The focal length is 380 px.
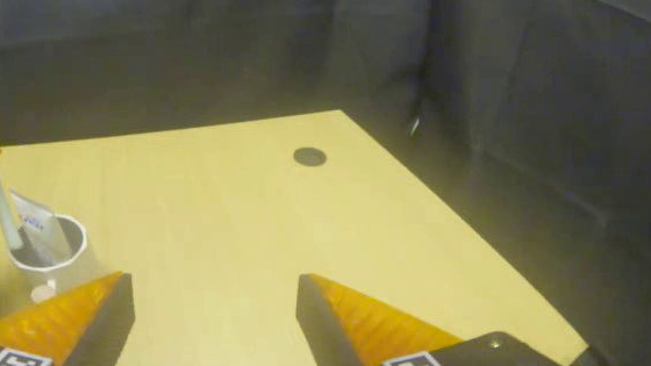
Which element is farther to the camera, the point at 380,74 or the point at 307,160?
the point at 380,74

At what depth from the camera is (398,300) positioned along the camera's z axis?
0.384 metres

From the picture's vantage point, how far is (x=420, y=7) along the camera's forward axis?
70.1cm

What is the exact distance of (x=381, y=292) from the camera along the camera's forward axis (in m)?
0.391

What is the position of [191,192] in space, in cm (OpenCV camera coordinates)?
(-17.6, 1.7, 47.5)

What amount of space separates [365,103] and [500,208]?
1.281 feet

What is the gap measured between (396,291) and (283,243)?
0.478ft

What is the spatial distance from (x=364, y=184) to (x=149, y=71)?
1.401 feet

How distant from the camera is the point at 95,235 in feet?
1.237

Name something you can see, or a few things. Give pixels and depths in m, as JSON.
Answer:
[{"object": "cup", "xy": [52, 256], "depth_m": 0.270}]

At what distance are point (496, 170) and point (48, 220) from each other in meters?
0.734

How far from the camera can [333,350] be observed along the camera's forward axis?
4.51 inches

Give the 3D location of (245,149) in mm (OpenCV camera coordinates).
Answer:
(-126, -60, 583)

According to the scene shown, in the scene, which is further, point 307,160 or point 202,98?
point 202,98

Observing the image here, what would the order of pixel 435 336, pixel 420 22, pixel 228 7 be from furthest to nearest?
1. pixel 420 22
2. pixel 228 7
3. pixel 435 336

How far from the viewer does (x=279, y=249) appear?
0.424m

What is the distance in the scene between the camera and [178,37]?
56.4 centimetres

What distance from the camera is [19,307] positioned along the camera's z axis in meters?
0.265
